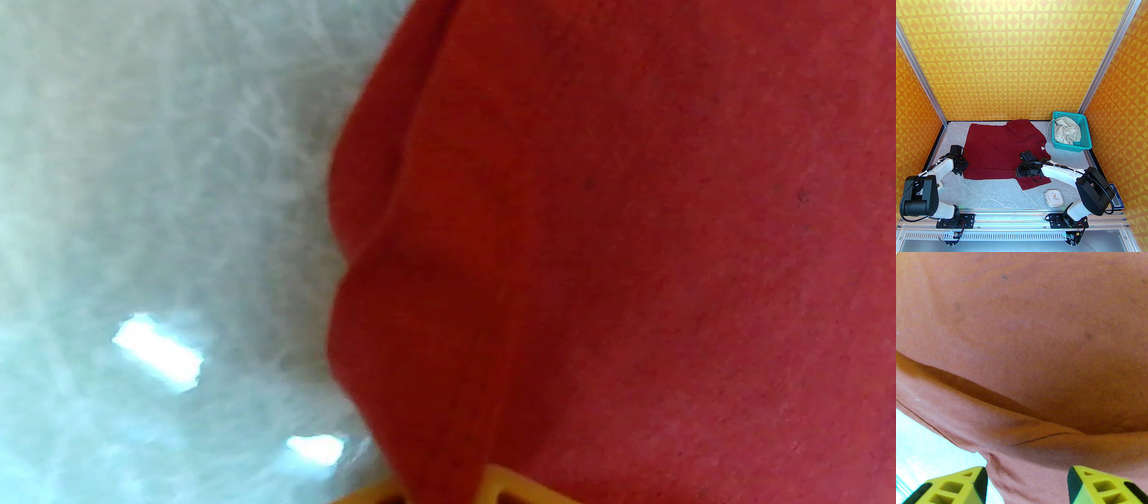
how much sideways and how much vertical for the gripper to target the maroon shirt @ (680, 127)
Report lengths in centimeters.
5.0 cm to the right; 3.9 cm up
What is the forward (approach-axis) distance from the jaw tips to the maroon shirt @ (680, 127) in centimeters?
3.5 cm
